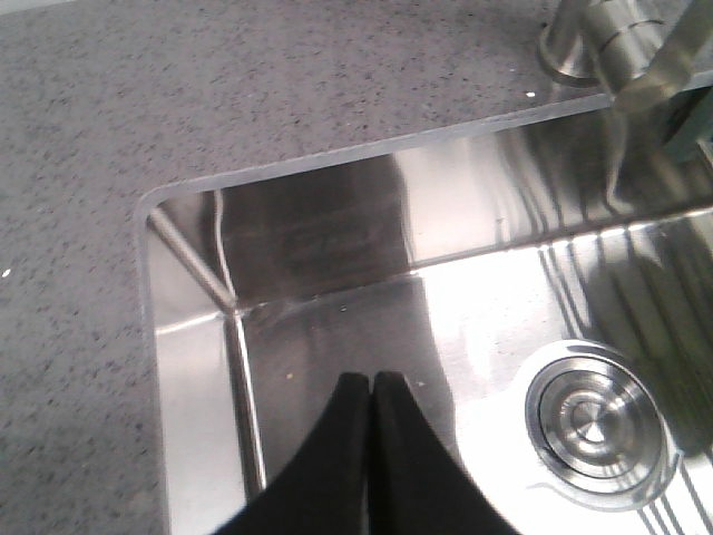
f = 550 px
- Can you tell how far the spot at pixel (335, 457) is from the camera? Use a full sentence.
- The camera's distance to the spot at pixel (335, 457) comes out to 3.0 in.
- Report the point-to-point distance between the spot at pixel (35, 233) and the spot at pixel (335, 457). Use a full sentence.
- The estimated distance from the spot at pixel (335, 457) to the spot at pixel (35, 233) is 11.6 in.
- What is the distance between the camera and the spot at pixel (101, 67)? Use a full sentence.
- The scene depth at the spot at pixel (101, 67) is 14.3 in.
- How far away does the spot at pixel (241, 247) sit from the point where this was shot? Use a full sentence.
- Along the camera's viewing axis, the spot at pixel (241, 247) is 15.6 in out.
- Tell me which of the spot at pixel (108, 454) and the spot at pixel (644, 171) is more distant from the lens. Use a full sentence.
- Comparing the spot at pixel (644, 171) and the spot at pixel (108, 454), the more distant object is the spot at pixel (644, 171).
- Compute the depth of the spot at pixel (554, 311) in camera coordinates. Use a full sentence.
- The image puts the spot at pixel (554, 311) at a depth of 19.3 in.
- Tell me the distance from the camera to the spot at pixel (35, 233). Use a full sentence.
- The estimated depth of the spot at pixel (35, 233) from the camera is 12.3 in.
